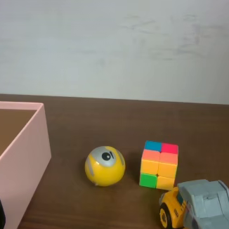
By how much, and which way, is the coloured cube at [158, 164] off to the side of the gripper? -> 61mm right.
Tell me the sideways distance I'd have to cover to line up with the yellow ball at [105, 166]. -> 13mm left.
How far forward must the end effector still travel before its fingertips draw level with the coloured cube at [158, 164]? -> 191mm.
